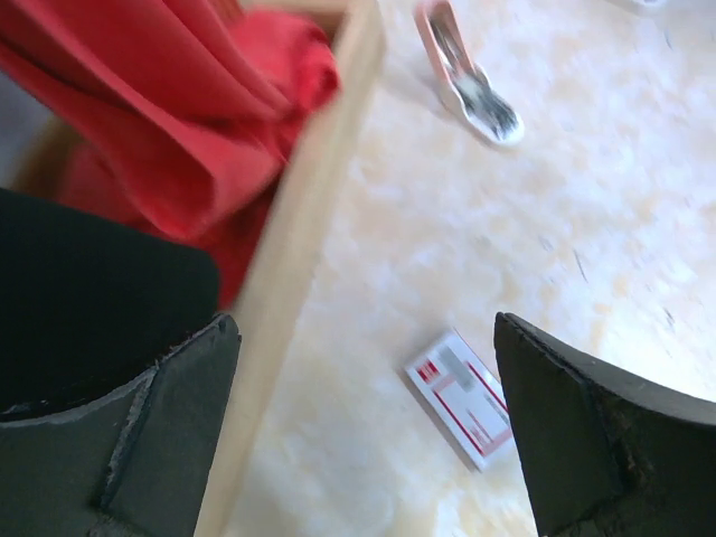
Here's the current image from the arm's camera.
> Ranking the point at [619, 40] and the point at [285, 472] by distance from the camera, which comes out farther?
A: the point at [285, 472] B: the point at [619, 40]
B
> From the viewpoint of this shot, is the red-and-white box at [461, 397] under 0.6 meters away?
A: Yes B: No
A
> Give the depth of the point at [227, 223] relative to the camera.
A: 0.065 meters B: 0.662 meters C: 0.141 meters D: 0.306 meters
D
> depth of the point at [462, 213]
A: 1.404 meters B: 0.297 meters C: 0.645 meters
B
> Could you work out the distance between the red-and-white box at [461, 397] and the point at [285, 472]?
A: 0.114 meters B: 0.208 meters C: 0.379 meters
A
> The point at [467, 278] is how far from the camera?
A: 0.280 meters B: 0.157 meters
A
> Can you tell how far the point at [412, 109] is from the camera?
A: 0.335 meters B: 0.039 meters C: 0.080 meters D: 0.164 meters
A
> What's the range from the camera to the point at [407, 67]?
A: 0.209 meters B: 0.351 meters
B
